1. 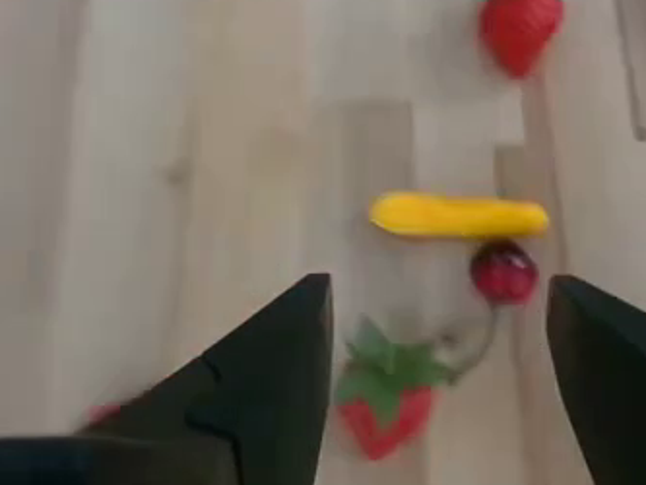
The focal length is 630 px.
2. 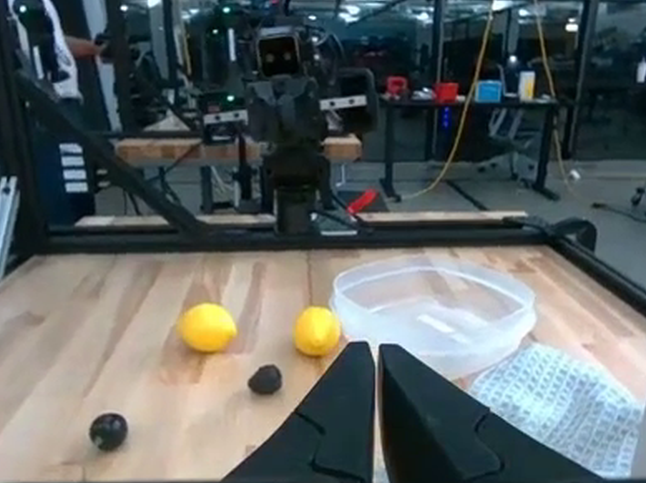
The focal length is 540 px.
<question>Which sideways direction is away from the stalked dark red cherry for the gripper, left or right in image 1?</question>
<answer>left</answer>
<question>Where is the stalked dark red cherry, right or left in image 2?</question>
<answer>left</answer>
